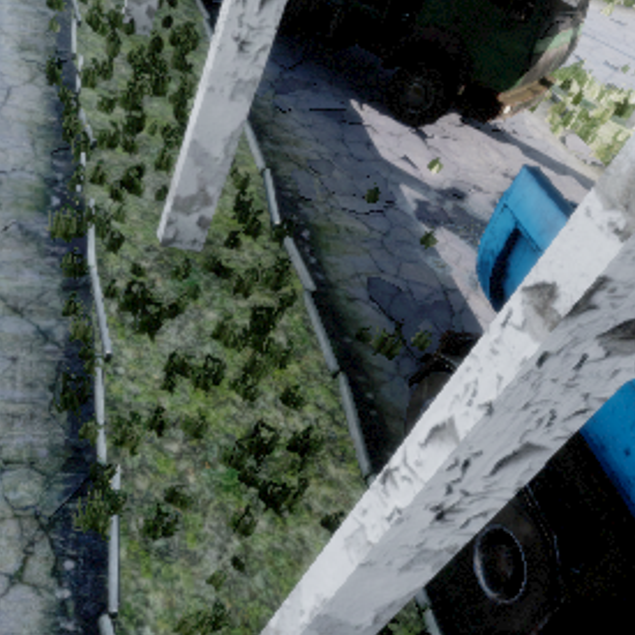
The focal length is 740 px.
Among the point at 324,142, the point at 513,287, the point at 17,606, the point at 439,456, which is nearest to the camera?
the point at 439,456

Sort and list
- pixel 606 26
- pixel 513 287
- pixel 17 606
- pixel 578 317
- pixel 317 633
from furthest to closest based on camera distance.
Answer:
pixel 606 26 > pixel 513 287 > pixel 17 606 > pixel 317 633 > pixel 578 317

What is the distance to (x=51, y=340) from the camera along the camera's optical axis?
7951 mm

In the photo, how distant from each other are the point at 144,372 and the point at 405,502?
4.68m

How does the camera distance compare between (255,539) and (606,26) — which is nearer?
(255,539)

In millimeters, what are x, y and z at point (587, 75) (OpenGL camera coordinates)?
(6927, 6443, -21814)

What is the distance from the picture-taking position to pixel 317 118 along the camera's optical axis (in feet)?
48.3

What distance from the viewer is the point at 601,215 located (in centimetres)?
320

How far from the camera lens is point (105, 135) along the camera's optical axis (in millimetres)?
11105

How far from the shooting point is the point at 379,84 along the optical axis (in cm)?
1717

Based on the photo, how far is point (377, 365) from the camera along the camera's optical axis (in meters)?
9.81

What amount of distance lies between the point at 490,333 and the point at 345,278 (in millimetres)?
7360

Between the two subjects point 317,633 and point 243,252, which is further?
point 243,252

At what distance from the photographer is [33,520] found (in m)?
6.30

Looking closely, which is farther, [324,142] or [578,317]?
[324,142]

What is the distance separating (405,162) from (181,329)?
7203 millimetres

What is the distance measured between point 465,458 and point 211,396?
478cm

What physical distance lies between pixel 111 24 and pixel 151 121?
11.9ft

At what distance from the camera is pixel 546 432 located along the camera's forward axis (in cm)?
394

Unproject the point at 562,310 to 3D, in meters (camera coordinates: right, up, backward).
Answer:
(0.97, 0.02, -3.32)

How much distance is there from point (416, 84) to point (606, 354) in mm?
12803

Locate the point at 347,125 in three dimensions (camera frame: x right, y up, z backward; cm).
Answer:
(44, 372, -1496)

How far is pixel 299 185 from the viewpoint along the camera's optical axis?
1242 centimetres
